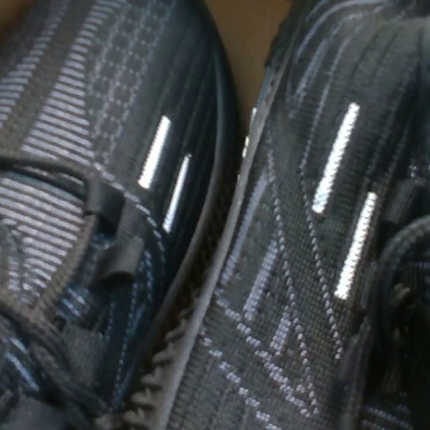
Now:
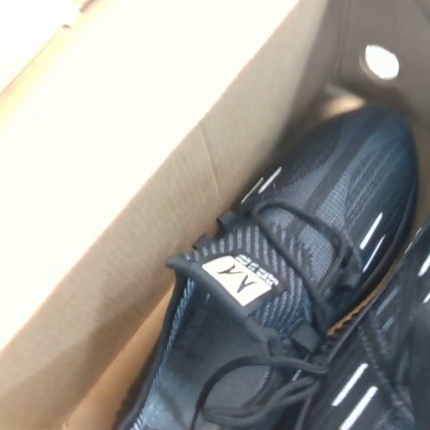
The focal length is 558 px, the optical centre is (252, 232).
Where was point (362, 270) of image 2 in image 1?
[161, 228]
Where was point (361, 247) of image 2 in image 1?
[143, 186]
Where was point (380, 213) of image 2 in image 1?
[164, 117]
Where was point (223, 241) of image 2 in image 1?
out of view
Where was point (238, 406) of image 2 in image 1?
out of view
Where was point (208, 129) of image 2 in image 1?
out of view
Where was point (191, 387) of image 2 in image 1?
out of view
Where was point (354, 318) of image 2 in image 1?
[171, 331]
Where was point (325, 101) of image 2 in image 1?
out of view
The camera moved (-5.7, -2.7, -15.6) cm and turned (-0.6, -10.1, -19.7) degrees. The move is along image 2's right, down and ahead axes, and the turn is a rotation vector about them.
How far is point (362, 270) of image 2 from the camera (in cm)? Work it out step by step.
In image 1: (161, 228)
Lens distortion: small
Without the rotation = (161, 228) rotated by (0.6, 10.1, 19.7) degrees = (266, 209)
Disparity in x = 266 - 362 = -96 px
Pixels from centre = 266 - 252 = 14 px
Depth = (focal length * move right - pixels from centre * move ahead) / disparity = (558 * (-5.7) - 14 * (-15.6)) / (-96) = (-3180.6 - (-218.4)) / (-96) = -2962.2 / (-96) = 30.9 cm
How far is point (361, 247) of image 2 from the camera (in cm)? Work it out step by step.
In image 1: (143, 186)
Lens distortion: small
Without the rotation = (143, 186) rotated by (0.6, 10.1, 19.7) degrees = (263, 164)
Disparity in x = 263 - 361 = -98 px
Pixels from centre = 263 - 252 = 11 px
Depth = (focal length * move right - pixels from centre * move ahead) / disparity = (558 * (-5.7) - 11 * (-15.6)) / (-98) = (-3180.6 - (-171.6)) / (-98) = -3009 / (-98) = 30.7 cm
